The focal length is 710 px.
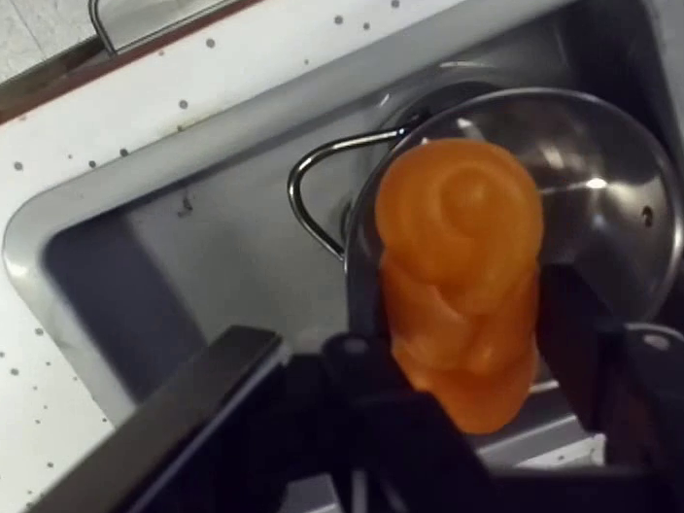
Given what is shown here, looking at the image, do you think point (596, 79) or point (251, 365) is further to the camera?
point (596, 79)

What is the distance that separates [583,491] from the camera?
91 mm

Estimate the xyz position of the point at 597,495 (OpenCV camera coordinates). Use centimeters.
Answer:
(3.2, 3.0, 9.0)

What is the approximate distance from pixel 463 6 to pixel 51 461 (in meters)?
0.247

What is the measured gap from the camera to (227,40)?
0.233m

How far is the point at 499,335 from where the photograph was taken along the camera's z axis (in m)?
0.151

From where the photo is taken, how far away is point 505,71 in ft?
0.876

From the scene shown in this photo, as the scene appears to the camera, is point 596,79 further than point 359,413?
Yes

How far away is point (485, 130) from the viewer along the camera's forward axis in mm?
232

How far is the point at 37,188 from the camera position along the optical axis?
0.827ft

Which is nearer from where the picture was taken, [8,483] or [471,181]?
[471,181]

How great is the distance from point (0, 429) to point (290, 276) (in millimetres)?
137

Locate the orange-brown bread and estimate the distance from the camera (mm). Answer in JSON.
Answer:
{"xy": [461, 268], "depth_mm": 144}

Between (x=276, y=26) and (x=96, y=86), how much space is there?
64 millimetres

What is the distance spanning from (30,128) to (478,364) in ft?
0.577

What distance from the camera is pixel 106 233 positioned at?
306 mm

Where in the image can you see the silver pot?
[606,191]

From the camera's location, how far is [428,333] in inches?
5.94

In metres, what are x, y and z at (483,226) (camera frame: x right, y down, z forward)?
(0.029, -0.006, 0.144)
